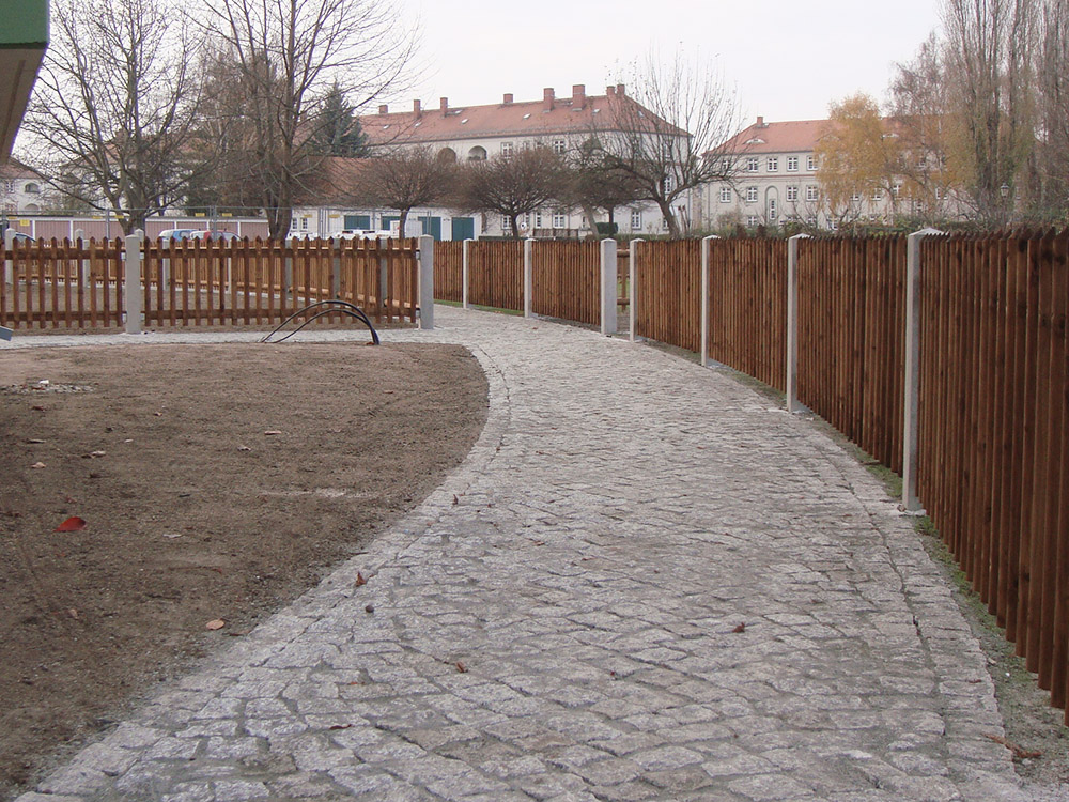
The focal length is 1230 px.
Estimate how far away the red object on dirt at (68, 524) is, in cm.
650.2
